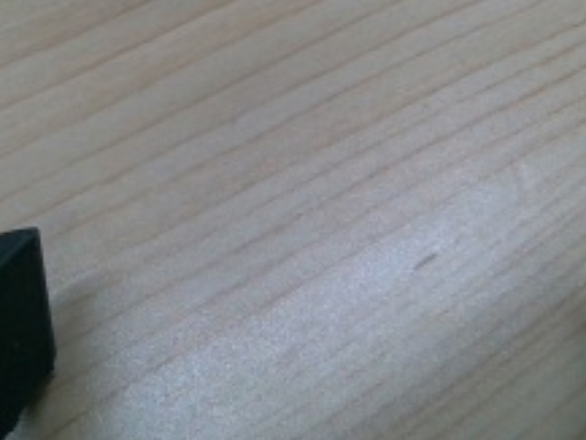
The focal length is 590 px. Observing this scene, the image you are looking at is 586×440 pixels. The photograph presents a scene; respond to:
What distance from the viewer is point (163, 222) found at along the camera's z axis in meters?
0.132

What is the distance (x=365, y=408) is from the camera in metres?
0.116

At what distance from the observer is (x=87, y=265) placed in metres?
0.127

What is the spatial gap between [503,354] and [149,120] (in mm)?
97

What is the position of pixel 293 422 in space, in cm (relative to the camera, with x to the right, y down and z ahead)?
(0.0, 3.9, 11.5)

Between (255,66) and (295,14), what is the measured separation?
0.021m

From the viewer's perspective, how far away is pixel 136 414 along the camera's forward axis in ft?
0.373

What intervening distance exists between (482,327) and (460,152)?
4.4 centimetres

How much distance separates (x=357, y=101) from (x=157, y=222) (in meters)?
0.059

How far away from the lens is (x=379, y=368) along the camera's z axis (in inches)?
4.73

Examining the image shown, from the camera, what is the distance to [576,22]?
0.164 metres

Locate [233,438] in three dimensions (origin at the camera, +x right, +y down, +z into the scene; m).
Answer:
(-0.012, 0.042, 0.113)

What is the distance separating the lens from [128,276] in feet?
0.414

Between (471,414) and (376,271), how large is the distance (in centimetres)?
3.4

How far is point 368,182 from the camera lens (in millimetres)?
139

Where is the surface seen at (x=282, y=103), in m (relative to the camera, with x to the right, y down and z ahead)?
(-0.003, -0.029, 0.148)

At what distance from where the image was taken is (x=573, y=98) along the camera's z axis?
0.153 metres

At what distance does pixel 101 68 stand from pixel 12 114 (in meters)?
0.025
